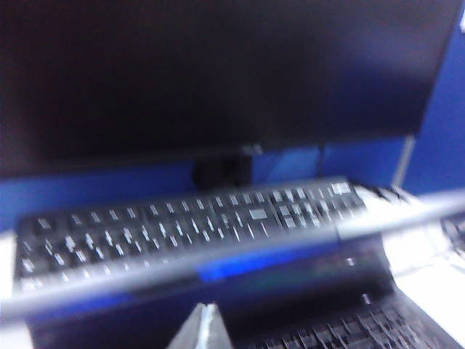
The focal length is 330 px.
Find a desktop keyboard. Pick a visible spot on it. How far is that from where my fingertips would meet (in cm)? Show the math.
Where the fingertips would meet: at (206, 307), depth ≈ 9.5 cm
Desktop keyboard: at (60, 243), depth ≈ 34.7 cm
Ahead = object depth - fingertip depth = 34.7 - 9.5 = 25.2 cm
Right of the fingertips ≈ -17.7 cm
Down from the fingertips ≈ 3.3 cm
Total distance = √(ahead² + right² + down²) = √(25.2² + (-17.7)² + 3.3²) = 31.0 cm
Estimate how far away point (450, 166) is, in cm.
70.1
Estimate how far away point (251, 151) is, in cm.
39.5
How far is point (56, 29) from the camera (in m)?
0.260
